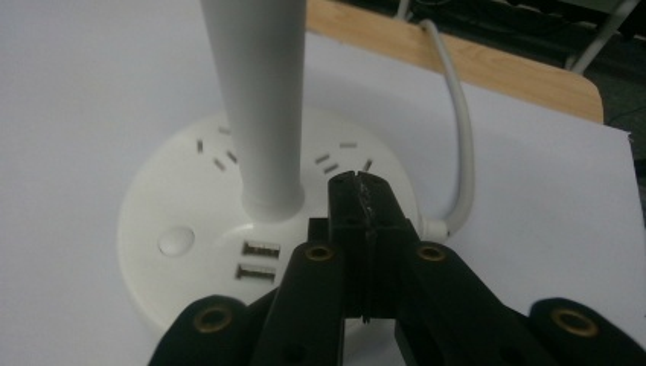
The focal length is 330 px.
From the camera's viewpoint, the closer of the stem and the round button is the stem.
